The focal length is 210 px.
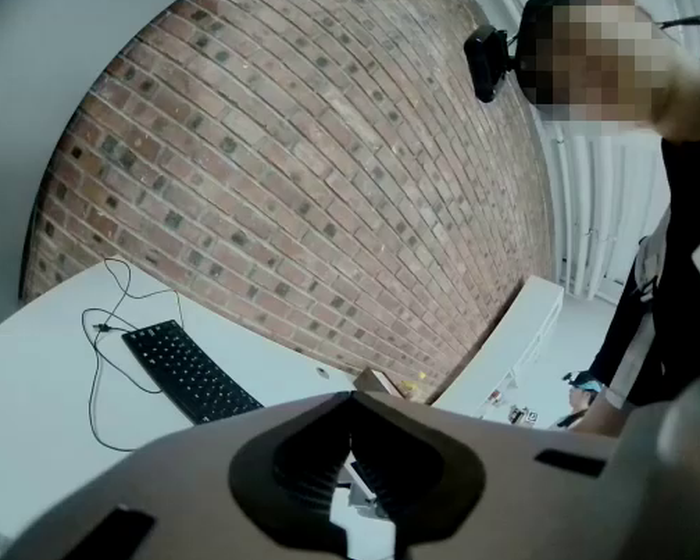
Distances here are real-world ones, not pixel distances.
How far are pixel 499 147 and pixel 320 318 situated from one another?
45.70 inches

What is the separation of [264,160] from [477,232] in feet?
3.16

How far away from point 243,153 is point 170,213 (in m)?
0.25

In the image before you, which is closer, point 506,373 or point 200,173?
point 200,173

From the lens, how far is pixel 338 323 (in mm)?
777

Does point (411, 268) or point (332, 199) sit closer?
point (332, 199)

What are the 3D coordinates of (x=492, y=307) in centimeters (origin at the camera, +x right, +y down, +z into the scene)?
(99.5, 18.8, 128.6)

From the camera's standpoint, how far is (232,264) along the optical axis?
551mm

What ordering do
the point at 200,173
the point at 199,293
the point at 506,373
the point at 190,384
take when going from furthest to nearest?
the point at 506,373 > the point at 199,293 > the point at 200,173 > the point at 190,384

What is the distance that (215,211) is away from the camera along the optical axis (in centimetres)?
48.5

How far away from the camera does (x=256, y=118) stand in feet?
1.45

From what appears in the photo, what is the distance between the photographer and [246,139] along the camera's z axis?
17.80 inches

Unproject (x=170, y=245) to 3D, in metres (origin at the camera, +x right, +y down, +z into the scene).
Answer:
(-0.482, -0.098, 0.458)

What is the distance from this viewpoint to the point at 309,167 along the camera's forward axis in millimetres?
544

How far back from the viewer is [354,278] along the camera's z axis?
0.74 meters

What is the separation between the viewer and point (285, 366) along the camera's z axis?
0.59 m

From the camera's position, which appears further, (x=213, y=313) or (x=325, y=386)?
(x=325, y=386)

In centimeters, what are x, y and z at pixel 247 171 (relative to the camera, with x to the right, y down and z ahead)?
(-26.6, -28.6, 48.4)

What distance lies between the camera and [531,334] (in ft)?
3.63

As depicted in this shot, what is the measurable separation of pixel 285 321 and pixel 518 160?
4.734 ft

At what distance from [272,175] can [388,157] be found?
0.37 m

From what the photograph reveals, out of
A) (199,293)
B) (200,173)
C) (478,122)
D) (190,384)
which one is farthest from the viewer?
(478,122)

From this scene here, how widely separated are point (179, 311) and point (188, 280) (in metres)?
0.11
